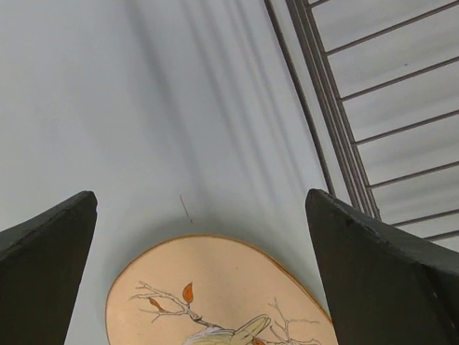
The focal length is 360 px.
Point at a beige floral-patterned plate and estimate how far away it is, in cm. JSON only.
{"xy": [204, 305], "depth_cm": 31.4}
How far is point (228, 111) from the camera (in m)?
0.27
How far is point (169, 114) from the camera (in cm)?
28.4
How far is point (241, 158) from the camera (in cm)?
27.7
